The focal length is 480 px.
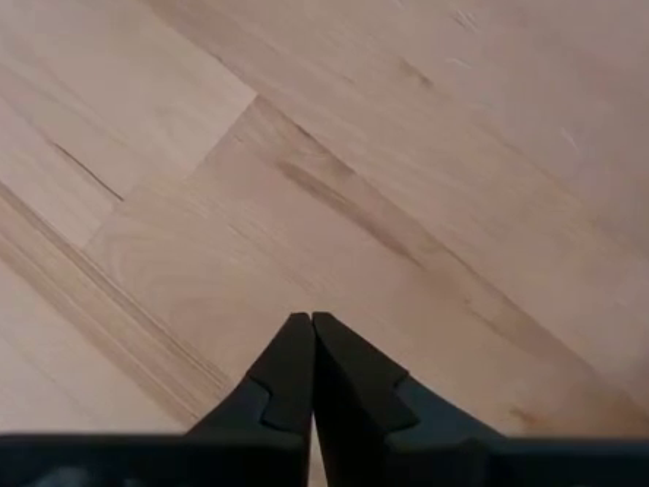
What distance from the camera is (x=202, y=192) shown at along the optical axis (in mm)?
190

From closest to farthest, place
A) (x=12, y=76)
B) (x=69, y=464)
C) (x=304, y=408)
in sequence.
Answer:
(x=69, y=464), (x=304, y=408), (x=12, y=76)

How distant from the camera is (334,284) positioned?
0.19 metres

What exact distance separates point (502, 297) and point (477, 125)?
0.228 feet

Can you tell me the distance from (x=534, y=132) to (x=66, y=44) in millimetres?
195

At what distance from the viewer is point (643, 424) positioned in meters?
0.20

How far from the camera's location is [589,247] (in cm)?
20.0

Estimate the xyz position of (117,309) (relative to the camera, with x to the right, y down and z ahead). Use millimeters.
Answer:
(-84, 27, 185)

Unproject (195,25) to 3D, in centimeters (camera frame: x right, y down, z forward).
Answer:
(-5.4, -9.0, 19.4)

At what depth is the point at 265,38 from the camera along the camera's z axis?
195 millimetres

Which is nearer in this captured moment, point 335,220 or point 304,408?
point 304,408

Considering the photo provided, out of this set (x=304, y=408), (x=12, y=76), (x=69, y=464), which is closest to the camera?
(x=69, y=464)

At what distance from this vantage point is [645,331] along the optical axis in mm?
200

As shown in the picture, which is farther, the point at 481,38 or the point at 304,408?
the point at 481,38

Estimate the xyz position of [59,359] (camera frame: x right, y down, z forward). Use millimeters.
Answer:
(-108, 47, 182)

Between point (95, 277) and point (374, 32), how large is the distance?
151 mm

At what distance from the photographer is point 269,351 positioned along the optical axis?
0.08 meters

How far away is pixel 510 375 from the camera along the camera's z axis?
195 mm

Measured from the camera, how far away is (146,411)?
183 mm

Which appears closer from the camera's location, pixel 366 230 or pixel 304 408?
pixel 304 408

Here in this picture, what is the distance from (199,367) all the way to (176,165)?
0.270ft

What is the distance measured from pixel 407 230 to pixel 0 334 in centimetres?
17.1

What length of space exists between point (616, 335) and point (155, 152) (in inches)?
7.76
